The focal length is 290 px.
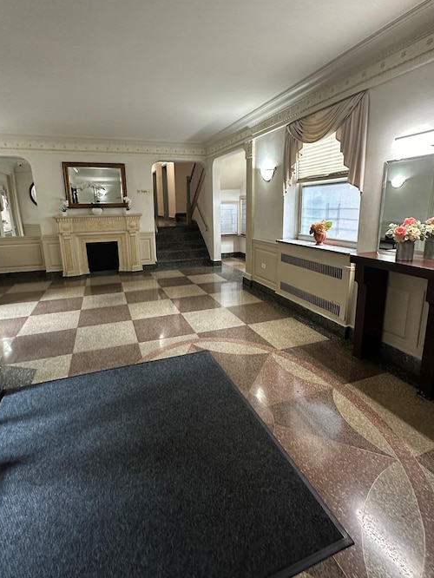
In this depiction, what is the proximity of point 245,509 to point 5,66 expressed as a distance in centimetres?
421

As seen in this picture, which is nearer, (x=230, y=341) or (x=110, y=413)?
(x=110, y=413)

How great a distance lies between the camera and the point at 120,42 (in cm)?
232

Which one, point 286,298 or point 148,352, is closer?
point 148,352

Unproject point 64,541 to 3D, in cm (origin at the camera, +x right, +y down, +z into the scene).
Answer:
(-69, 113, 138)

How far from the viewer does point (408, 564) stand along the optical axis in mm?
1324

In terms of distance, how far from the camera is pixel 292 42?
2366 millimetres

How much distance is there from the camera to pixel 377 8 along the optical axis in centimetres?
197

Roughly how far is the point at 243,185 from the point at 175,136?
94.5 inches

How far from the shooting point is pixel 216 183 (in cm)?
654

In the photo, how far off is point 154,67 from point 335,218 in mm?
2719

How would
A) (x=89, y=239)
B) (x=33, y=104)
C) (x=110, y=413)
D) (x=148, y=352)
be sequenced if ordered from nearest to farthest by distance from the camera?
(x=110, y=413) < (x=148, y=352) < (x=33, y=104) < (x=89, y=239)

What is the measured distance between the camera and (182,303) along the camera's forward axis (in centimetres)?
453

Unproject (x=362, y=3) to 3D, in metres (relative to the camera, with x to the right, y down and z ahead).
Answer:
(1.03, -2.04, 1.92)

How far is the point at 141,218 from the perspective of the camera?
659cm

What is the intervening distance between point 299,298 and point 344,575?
303cm

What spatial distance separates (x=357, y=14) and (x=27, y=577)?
380 centimetres

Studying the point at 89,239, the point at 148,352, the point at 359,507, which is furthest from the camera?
the point at 89,239

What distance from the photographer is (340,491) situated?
5.39ft

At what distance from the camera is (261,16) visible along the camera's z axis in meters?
2.03

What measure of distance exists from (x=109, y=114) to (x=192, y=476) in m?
4.82

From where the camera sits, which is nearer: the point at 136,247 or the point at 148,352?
the point at 148,352

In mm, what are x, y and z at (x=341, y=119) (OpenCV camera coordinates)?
(1316, -1812, 2944)
